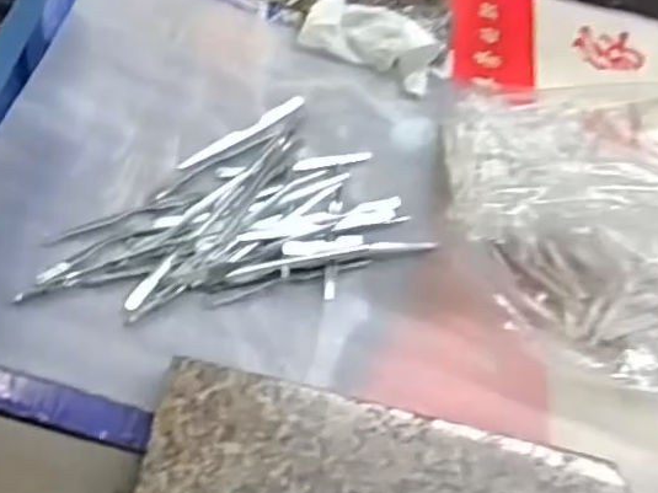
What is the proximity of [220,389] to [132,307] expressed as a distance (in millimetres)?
75

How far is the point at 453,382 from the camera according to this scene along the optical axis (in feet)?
1.391

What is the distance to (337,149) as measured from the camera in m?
0.485

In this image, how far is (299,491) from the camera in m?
0.346

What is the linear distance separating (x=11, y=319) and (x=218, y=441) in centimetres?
13.5

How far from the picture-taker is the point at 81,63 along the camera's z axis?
0.467m

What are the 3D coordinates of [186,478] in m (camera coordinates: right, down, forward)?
(-0.068, 0.107, 0.336)

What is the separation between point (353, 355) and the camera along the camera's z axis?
420mm

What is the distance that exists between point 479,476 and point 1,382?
0.245 metres

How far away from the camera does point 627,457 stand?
42.9 centimetres

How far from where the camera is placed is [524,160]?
1.519 feet

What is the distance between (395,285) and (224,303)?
0.106m

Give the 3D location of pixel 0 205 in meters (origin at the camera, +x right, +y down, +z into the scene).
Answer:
(-0.199, -0.024, 0.404)

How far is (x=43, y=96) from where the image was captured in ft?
1.458

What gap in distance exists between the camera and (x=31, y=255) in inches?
15.61

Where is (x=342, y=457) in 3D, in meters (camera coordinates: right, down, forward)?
(0.004, 0.099, 0.357)

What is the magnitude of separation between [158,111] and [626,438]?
13.43 inches
